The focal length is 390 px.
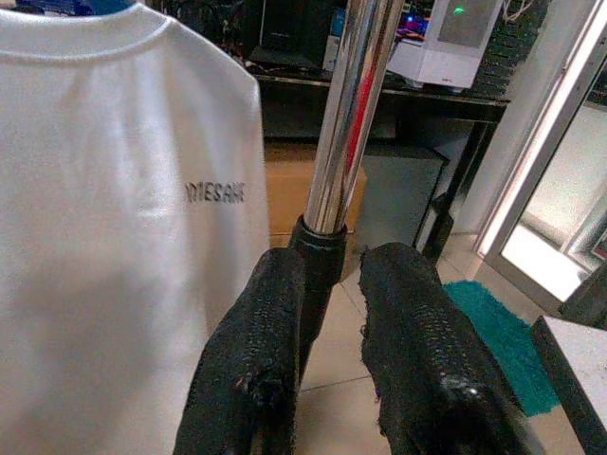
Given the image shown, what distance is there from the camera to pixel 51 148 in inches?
9.64

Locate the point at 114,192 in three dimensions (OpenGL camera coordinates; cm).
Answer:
(-13.6, 2.2, -27.8)

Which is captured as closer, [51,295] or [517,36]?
[51,295]

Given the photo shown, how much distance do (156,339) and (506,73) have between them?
1.26 m

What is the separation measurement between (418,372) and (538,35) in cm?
142.4

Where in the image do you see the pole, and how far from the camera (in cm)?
(352, 104), 17.2 cm

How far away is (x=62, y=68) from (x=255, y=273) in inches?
8.84

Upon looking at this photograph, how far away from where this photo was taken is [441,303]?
6.9cm

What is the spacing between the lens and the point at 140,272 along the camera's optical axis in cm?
30.8

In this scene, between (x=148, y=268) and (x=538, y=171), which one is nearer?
(x=148, y=268)

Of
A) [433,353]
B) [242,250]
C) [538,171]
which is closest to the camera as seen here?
[433,353]

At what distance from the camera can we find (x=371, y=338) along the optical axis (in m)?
0.09

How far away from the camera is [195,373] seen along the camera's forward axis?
0.213 feet

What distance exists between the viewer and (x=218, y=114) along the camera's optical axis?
311 mm

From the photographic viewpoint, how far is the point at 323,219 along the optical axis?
8.15 inches

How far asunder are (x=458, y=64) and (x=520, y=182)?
64.8cm

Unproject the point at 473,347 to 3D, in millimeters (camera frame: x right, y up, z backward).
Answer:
(27, -20, -61)

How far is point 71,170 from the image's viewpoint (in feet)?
0.84
